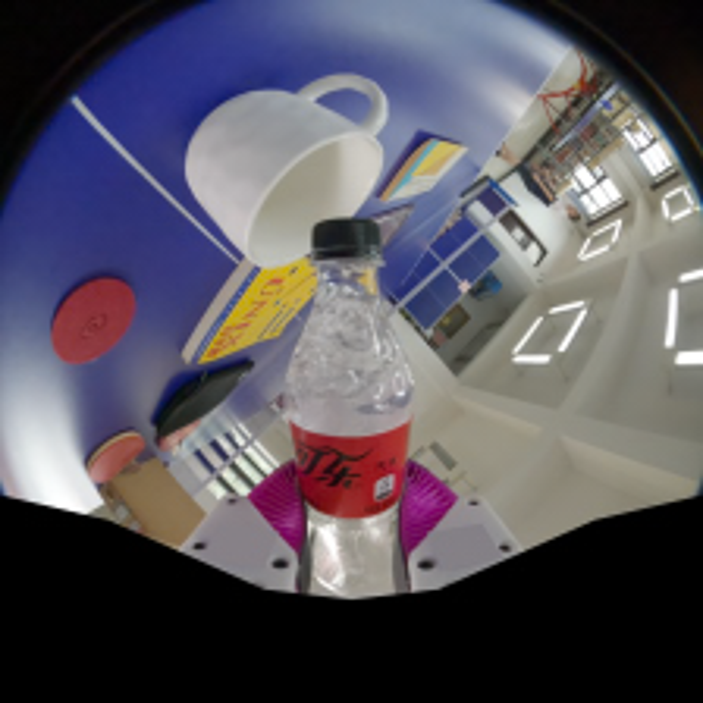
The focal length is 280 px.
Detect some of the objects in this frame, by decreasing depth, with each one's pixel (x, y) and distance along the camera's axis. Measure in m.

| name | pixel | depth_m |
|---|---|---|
| yellow book | [431, 161] | 0.360 |
| yellow book | [255, 305] | 0.354 |
| white mug | [265, 167] | 0.087 |

